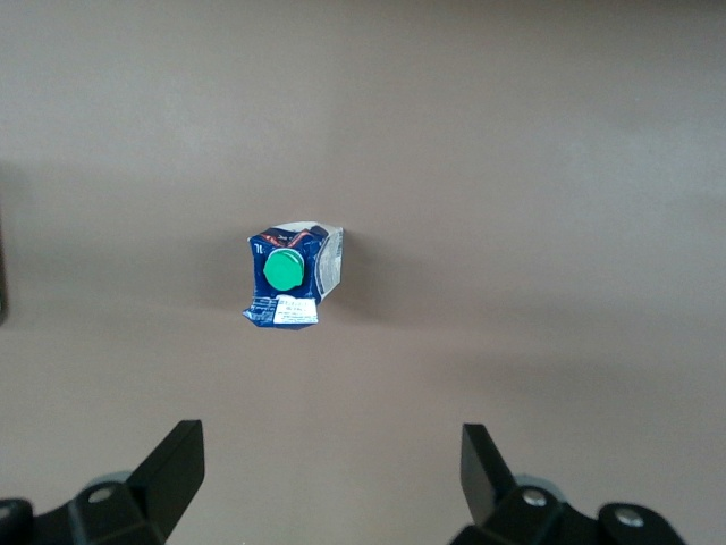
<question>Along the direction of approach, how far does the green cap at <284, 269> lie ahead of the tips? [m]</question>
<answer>0.197m</answer>
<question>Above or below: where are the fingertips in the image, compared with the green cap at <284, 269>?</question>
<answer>below</answer>
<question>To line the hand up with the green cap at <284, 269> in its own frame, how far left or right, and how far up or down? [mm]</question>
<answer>53mm left, 41mm up</answer>
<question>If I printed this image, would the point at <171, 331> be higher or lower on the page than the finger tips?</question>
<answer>higher</answer>
